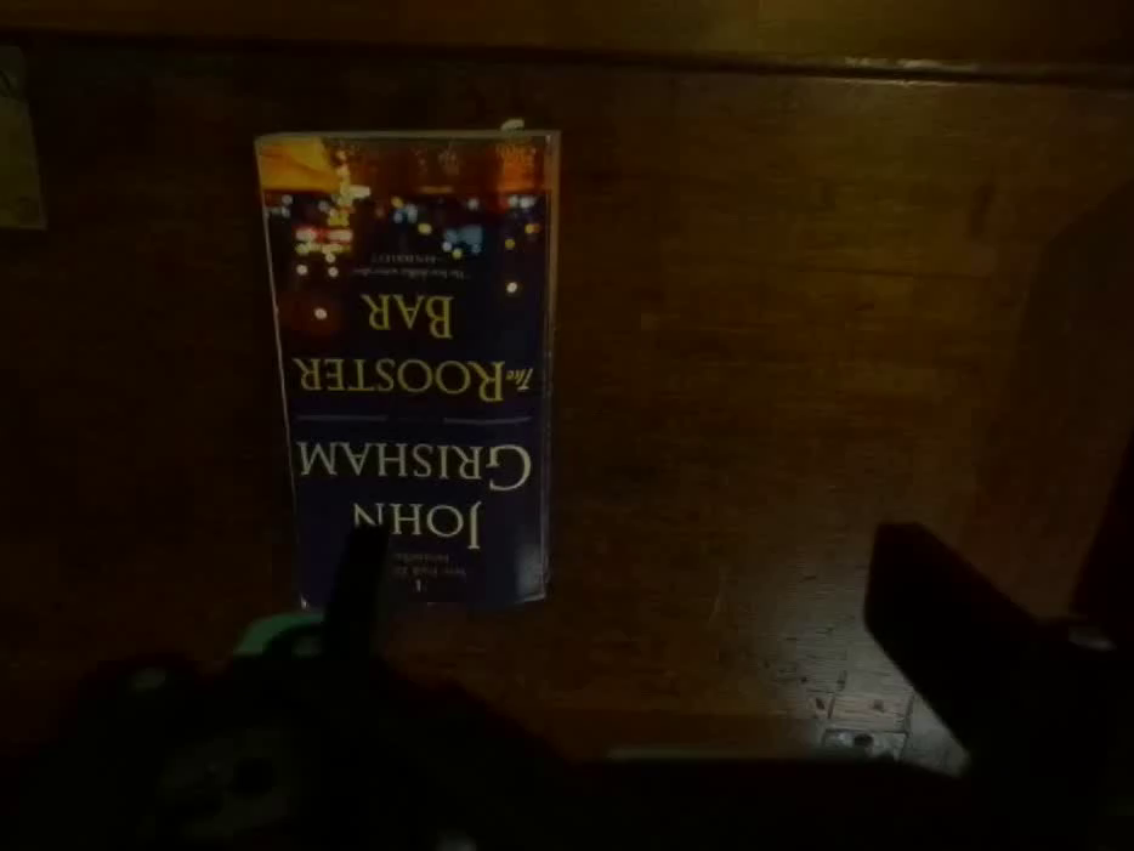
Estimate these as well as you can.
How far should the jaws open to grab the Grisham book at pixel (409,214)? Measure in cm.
10.8cm
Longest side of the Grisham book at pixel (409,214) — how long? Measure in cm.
19.7cm
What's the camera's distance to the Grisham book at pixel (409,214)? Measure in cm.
32.7cm
